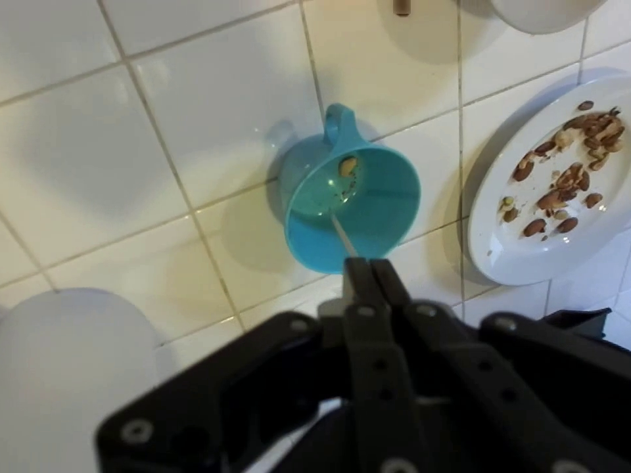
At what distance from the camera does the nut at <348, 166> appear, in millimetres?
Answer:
It's roughly 358mm from the lens.
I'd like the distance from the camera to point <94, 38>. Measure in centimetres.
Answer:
About 26.2cm.
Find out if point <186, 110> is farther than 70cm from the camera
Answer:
No.
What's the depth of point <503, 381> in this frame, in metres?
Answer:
It's about 0.095m away.
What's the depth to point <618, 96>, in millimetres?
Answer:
That's 411mm.
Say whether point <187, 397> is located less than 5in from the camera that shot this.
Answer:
Yes.
